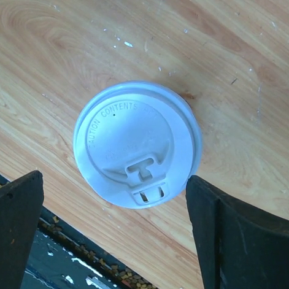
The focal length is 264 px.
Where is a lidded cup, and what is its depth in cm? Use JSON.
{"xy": [138, 144], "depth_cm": 17.2}
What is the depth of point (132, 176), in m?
0.178
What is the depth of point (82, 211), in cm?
31.5
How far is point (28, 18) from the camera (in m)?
0.263
